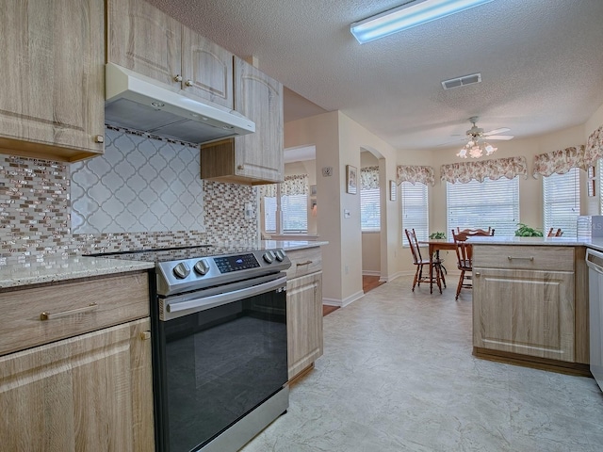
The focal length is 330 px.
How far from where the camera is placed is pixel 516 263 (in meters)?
2.38

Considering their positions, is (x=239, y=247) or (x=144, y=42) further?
(x=239, y=247)

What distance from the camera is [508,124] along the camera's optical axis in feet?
15.9

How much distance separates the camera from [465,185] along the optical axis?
632cm

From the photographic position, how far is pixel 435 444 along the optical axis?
5.14 feet

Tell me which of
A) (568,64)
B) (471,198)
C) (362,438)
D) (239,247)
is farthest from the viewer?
(471,198)

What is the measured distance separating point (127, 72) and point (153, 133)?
1.97 feet

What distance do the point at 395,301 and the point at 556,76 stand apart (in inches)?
117

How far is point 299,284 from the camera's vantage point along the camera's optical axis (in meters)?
2.11

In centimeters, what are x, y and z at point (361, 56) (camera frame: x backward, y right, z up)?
(-283, 51, 145)

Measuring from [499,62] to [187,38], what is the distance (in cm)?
269

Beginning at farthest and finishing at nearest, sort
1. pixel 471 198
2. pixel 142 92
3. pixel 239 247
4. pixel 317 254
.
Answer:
pixel 471 198, pixel 317 254, pixel 239 247, pixel 142 92

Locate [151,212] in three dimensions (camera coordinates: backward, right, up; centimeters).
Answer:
(-199, -90, 8)

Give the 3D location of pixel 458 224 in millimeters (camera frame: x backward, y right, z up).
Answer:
(-6410, 3041, 27)

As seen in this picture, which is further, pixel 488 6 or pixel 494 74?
pixel 494 74

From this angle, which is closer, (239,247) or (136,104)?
(136,104)

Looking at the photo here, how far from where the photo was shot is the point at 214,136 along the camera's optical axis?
6.81 feet

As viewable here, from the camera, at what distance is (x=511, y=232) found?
234 inches

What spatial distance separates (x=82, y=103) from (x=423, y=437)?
2.17m

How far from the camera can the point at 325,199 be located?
430cm

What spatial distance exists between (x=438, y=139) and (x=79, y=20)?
5510 mm

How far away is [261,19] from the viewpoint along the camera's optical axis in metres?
2.30

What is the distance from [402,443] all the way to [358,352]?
1.10 m
